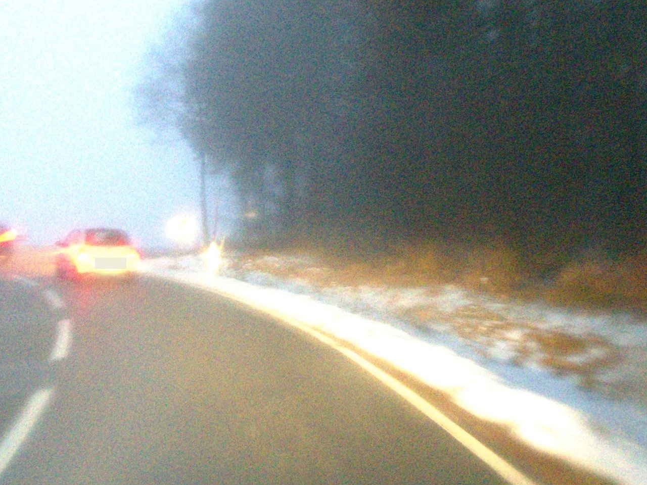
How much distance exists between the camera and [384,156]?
84.0 feet

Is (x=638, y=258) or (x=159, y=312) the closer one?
(x=638, y=258)

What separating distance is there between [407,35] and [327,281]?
6.31m

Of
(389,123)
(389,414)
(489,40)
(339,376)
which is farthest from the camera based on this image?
(389,123)

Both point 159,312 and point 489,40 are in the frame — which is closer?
point 159,312

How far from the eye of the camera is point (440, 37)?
19.0 metres

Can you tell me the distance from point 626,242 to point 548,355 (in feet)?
10.4

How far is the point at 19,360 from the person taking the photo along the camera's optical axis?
369 inches

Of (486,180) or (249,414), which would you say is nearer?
(249,414)

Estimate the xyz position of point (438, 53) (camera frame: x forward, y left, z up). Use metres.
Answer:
(20.34, -2.85, 4.48)

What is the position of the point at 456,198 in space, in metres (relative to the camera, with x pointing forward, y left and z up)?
(19.29, -3.12, 0.98)

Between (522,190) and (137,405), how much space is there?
11322 mm

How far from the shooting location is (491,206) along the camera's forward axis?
18.7m

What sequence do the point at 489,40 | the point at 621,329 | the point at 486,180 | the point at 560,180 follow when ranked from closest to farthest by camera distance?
the point at 621,329 → the point at 560,180 → the point at 486,180 → the point at 489,40

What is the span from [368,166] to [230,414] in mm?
16766

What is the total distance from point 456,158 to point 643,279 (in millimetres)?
8913

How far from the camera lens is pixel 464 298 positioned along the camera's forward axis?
16297 millimetres

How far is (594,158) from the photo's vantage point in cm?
1571

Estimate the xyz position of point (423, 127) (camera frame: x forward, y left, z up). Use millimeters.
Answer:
(20206, -2470, 2711)

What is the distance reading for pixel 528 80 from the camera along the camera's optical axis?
16.0 metres

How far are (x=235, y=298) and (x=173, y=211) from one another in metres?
9.00

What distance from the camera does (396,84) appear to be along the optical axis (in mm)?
22267

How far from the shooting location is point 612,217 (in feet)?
43.1
